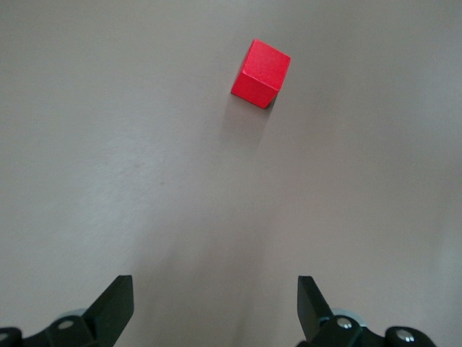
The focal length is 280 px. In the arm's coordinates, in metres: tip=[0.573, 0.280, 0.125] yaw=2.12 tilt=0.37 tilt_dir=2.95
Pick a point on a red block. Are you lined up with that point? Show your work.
Red block: pixel (262, 74)
Spot straight below the gripper: (191, 260)
Gap right in the image ≈ 0.071 m
Gap up in the image ≈ 0.197 m
Image right, in the arm's axes = (cos(yaw), sin(yaw)) = (cos(2.12), sin(2.12)) = (-0.522, 0.853)
Image up, in the arm's axes = (-sin(yaw), cos(yaw)) = (-0.853, -0.522)
Move = gap right * image right + gap up * image up = 0.071 * (-0.522, 0.853) + 0.197 * (-0.853, -0.522) = (-0.205, -0.042) m
Target = tip + move = (0.573, 0.280) + (-0.205, -0.042) = (0.368, 0.238) m
Length of the move = sqrt((-0.205)^2 + (-0.042)^2) = 0.209 m
Lined up (within 0.02 m)? 0.209 >= 0.02, so no
